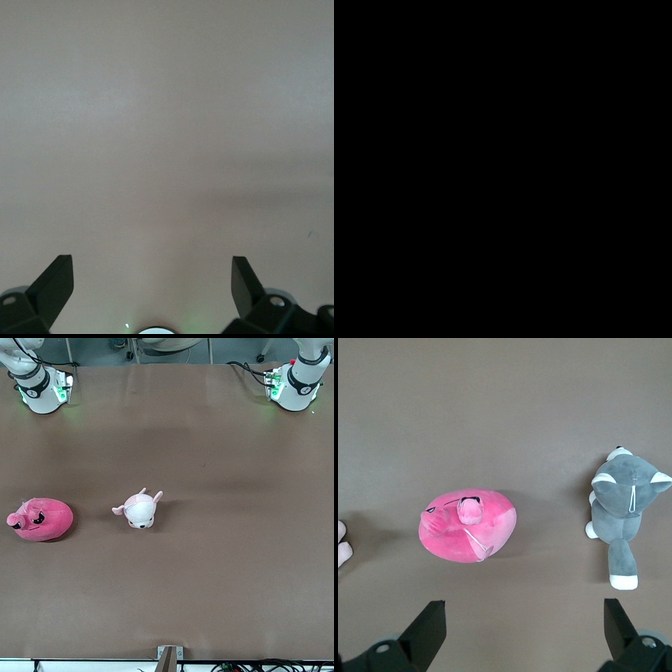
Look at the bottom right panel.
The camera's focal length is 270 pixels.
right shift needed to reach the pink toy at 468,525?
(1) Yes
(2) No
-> 2
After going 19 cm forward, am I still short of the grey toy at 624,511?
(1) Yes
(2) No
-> 1
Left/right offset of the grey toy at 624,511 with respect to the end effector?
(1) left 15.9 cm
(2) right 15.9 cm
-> 2
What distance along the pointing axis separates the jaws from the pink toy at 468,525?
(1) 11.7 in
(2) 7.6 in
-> 1
